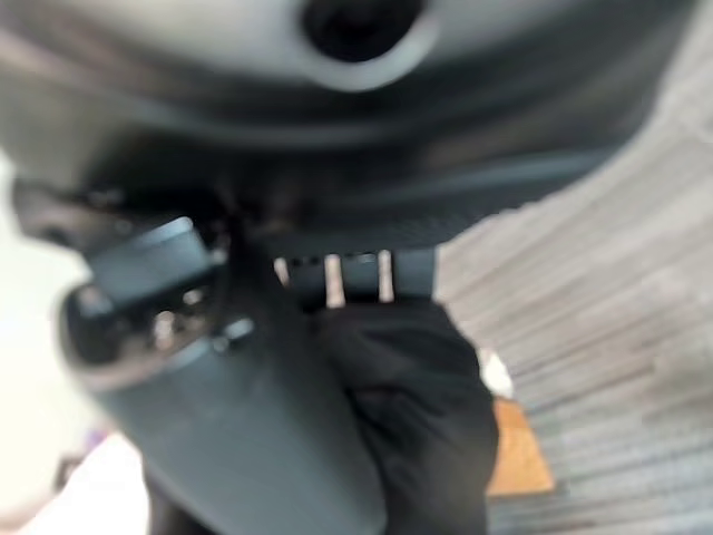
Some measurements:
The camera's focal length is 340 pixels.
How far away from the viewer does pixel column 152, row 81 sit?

0.044 meters

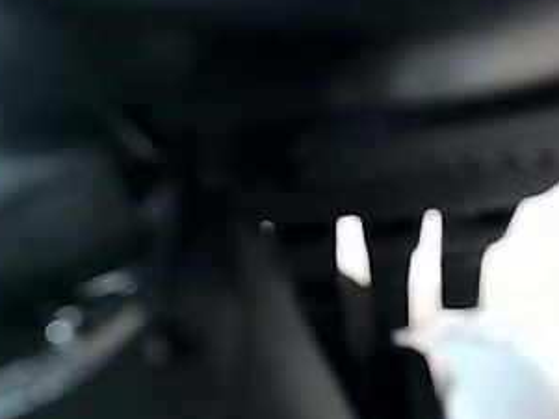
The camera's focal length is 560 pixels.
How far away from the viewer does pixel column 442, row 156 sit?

0.064 meters

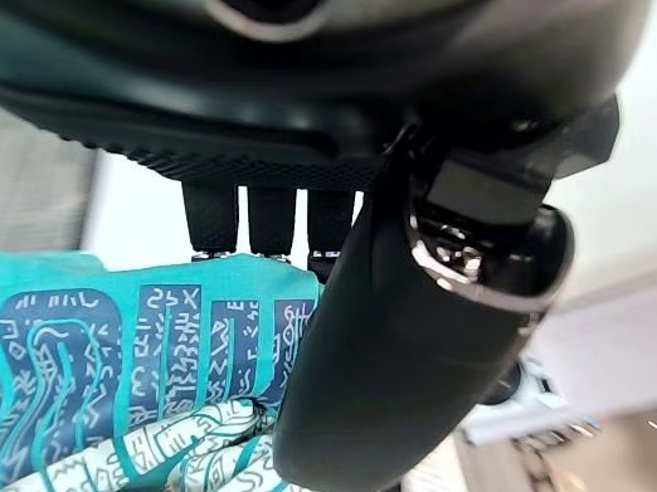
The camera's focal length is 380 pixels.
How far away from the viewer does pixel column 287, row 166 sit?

0.095 meters

